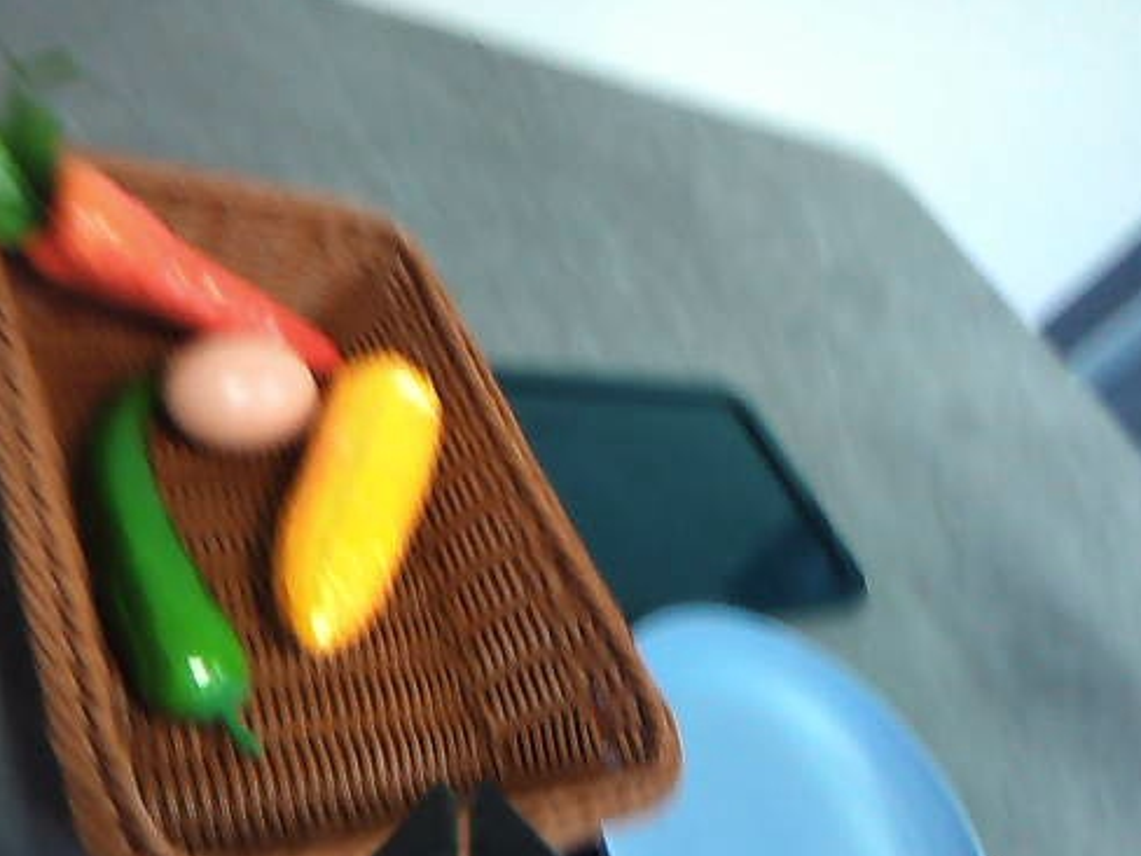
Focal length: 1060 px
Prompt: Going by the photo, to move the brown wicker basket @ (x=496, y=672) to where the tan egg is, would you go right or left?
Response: Left

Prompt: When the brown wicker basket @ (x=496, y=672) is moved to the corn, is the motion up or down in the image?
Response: Up

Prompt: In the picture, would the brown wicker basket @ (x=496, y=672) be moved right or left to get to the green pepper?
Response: Left

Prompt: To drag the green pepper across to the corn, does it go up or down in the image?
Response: Up

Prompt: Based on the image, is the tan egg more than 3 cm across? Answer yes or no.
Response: Yes

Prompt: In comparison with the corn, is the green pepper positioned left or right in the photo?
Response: Left

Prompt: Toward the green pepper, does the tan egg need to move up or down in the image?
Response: Down

